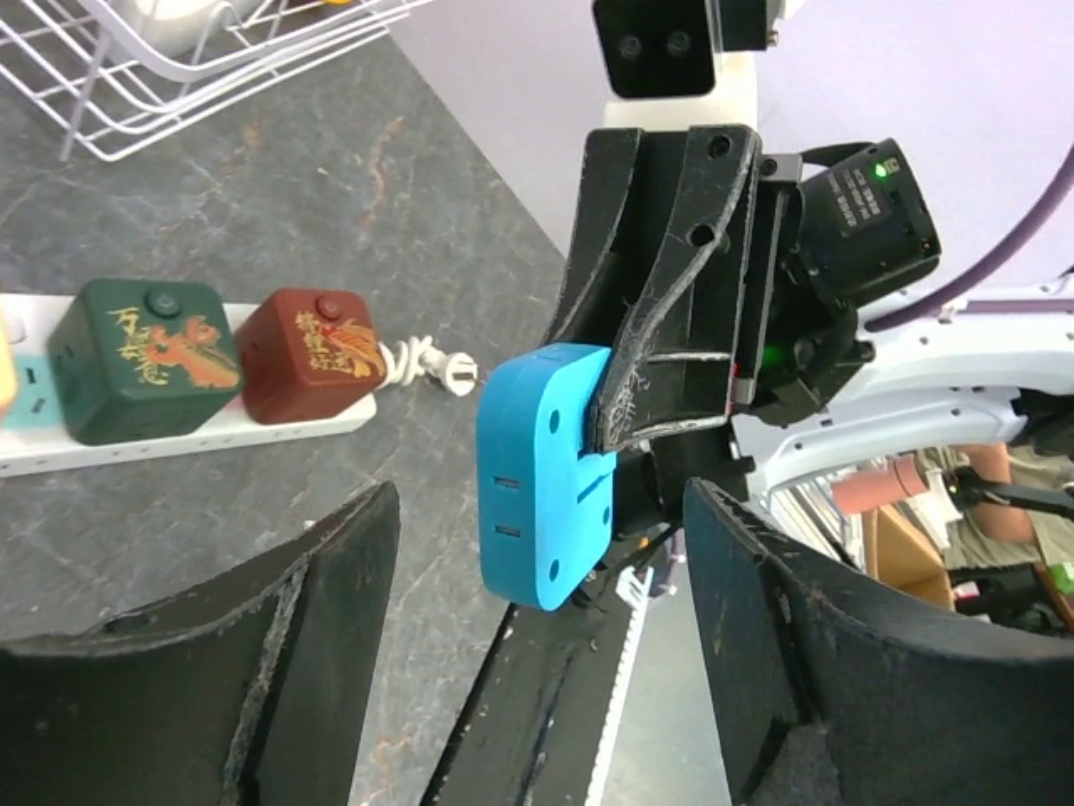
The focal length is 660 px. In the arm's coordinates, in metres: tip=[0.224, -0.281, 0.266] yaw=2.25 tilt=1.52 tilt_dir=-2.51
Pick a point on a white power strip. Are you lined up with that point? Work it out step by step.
White power strip: pixel (185, 445)
Going straight down, the gripper lands at: (523, 495)
Error right in the picture ≈ -0.025 m
Error up in the picture ≈ 0.109 m
Picture right, in the arm's axes = (cos(yaw), sin(yaw)) = (cos(2.25), sin(2.25)) = (-0.628, 0.778)
Picture up, in the arm's axes = (-sin(yaw), cos(yaw)) = (-0.778, -0.628)
Move = error right * picture right + error up * picture up = -0.025 * (-0.628, 0.778) + 0.109 * (-0.778, -0.628) = (-0.069, -0.088) m
New position = tip + move = (0.224, -0.281) + (-0.069, -0.088) = (0.155, -0.369) m
Length of the move = sqrt((-0.069)^2 + (-0.088)^2) = 0.112 m
Lined up (within 0.02 m)? 0.112 >= 0.02, so no
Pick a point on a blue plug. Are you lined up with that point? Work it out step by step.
Blue plug: pixel (539, 472)
Going straight down, the gripper lands at: (523, 495)
Error right in the picture ≈ 0.000 m
Error up in the picture ≈ 0.005 m
Picture right, in the arm's axes = (cos(yaw), sin(yaw)) = (cos(2.25), sin(2.25)) = (-0.628, 0.778)
Picture up, in the arm's axes = (-sin(yaw), cos(yaw)) = (-0.778, -0.628)
Move = error right * picture right + error up * picture up = 0.000 * (-0.628, 0.778) + 0.005 * (-0.778, -0.628) = (-0.004, -0.003) m
New position = tip + move = (0.224, -0.281) + (-0.004, -0.003) = (0.220, -0.284) m
Length of the move = sqrt((-0.004)^2 + (-0.003)^2) = 0.005 m
Lined up (within 0.02 m)? 0.005 < 0.02, so yes
